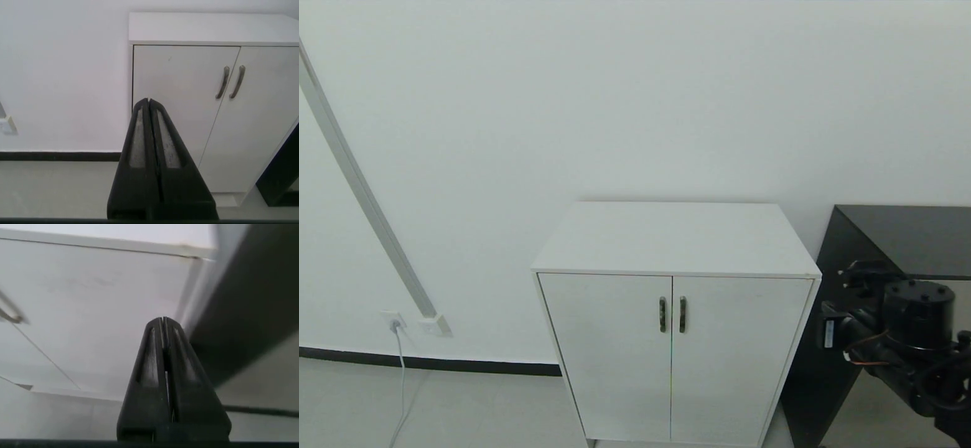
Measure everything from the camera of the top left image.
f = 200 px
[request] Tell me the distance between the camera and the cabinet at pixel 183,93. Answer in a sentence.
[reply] It's about 49.8 centimeters away.
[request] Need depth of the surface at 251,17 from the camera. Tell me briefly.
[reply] 61.9 centimeters from the camera.
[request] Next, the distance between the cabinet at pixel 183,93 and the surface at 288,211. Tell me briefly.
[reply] roughly 82.9 centimeters
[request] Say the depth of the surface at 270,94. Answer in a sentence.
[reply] I'd estimate 52.9 centimeters.
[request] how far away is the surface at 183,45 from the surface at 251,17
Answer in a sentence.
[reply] I'd say 33.1 centimeters.
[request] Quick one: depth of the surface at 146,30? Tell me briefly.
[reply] 45.3 centimeters, roughly.
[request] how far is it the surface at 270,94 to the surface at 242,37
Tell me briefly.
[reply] approx 17.2 centimeters
